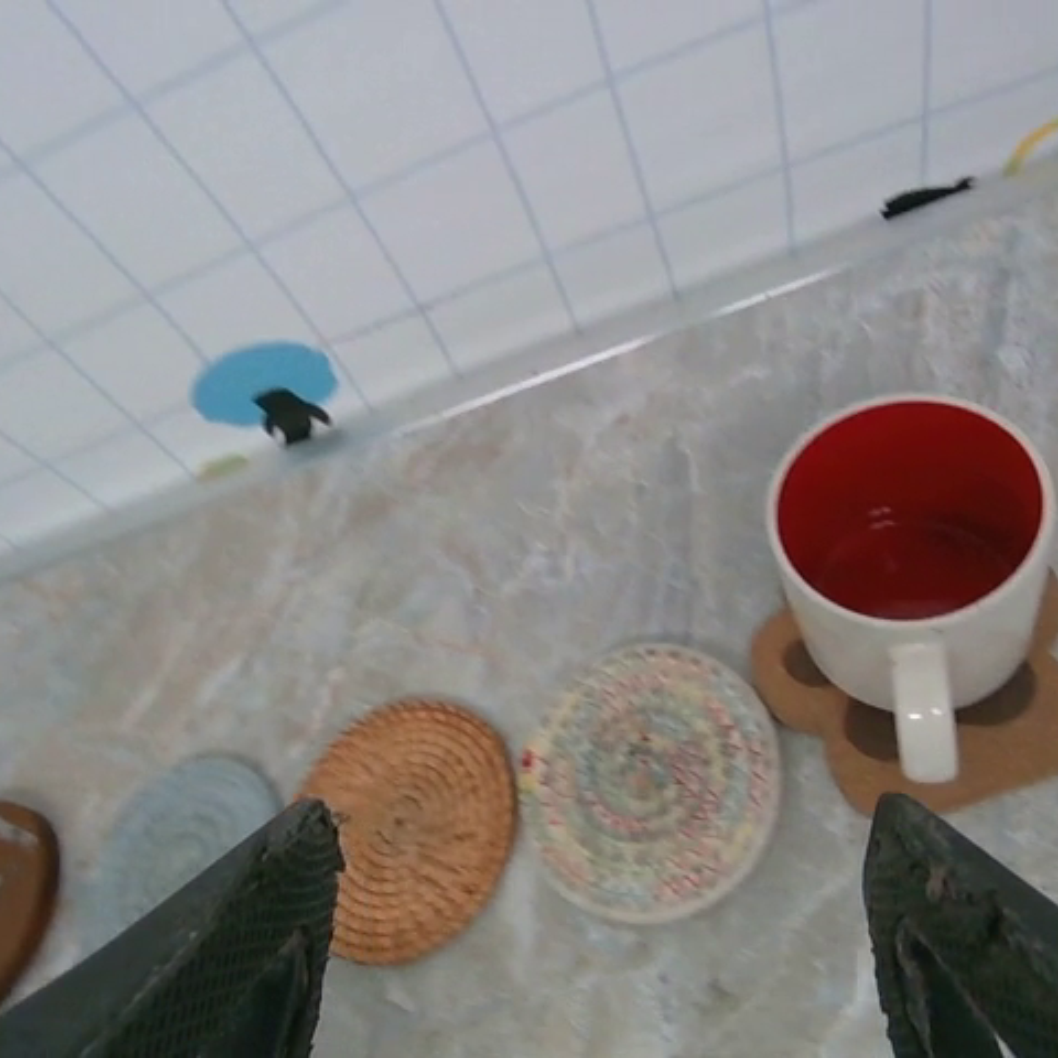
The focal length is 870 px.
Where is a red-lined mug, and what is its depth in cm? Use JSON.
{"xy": [911, 508], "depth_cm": 32.8}
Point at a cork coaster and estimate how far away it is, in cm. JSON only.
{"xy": [415, 787], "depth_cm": 36.4}
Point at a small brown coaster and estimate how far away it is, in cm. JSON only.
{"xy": [1028, 732], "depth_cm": 29.3}
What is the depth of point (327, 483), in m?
0.492
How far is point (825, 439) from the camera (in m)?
0.289
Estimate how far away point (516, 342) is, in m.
0.516
